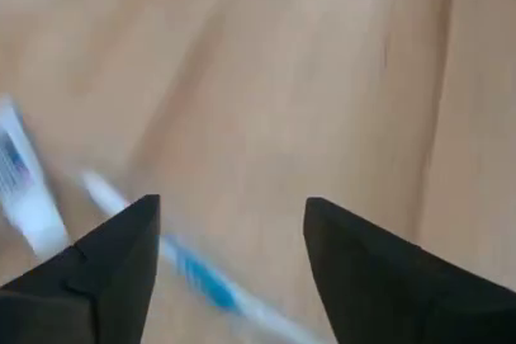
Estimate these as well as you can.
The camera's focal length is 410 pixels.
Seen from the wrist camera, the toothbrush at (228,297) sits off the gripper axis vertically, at 7 cm down.
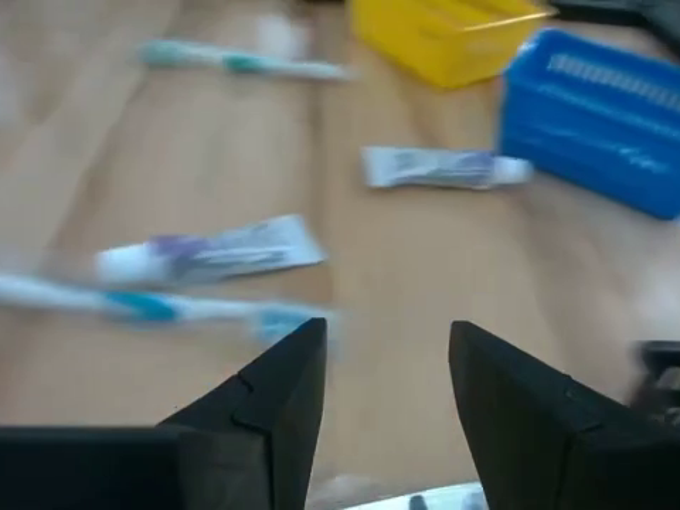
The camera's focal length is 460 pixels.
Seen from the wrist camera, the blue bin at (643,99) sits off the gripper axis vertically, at 5 cm up.
